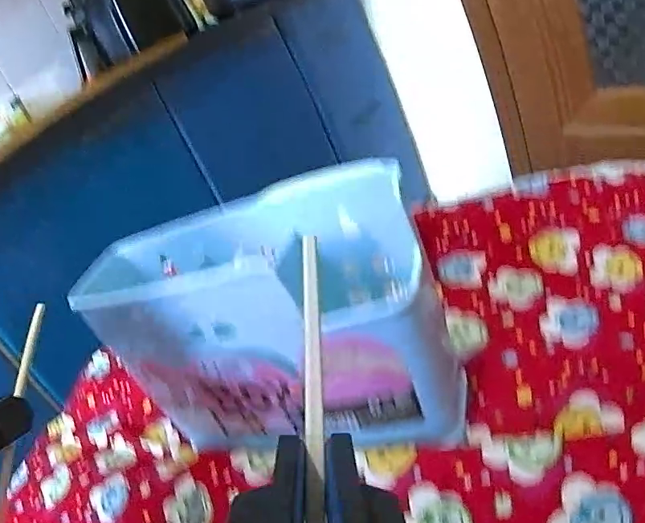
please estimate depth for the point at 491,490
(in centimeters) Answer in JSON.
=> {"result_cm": 20.0}
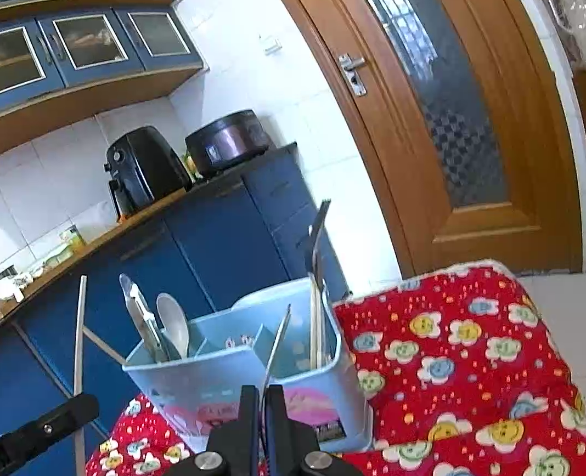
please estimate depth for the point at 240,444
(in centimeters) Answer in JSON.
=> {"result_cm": 7.9}
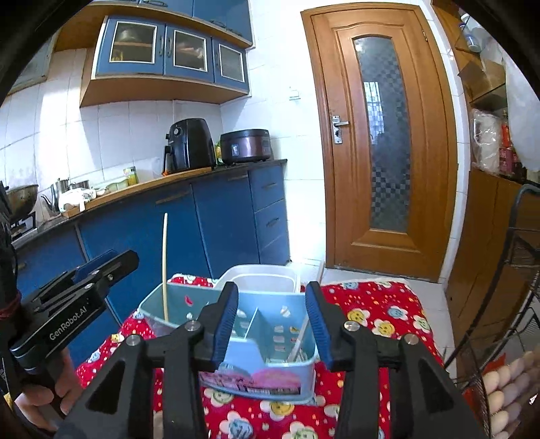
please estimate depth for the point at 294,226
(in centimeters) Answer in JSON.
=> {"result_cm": 151.3}
